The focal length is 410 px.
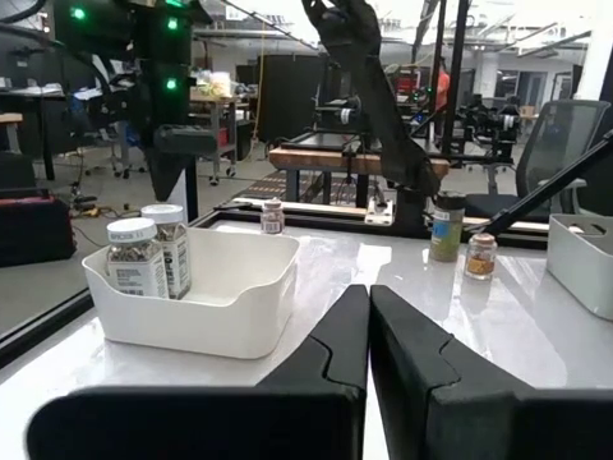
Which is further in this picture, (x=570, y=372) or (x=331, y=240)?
(x=331, y=240)

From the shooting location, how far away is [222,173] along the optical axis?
5.044m

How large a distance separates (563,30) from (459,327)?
414.1cm

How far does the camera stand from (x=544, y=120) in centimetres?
207.4

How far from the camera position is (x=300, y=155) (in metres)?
1.753

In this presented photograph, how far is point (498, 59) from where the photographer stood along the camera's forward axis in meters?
3.670

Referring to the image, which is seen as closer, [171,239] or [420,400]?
[420,400]

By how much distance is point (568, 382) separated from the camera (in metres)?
0.357

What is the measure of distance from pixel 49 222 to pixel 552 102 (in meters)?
3.011

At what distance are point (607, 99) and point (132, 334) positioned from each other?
416.1 centimetres

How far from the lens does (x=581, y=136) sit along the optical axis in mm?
1862

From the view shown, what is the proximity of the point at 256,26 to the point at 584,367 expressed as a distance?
174.63 inches

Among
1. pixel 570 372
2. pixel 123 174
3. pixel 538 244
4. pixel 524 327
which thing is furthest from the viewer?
pixel 123 174

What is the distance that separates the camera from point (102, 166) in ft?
17.070

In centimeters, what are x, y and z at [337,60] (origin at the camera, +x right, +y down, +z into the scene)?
(4.7, -24.8, 60.4)

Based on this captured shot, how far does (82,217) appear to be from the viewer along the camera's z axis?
11.885 ft

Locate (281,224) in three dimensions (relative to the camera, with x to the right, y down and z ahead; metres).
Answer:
(-0.042, -0.010, 0.736)
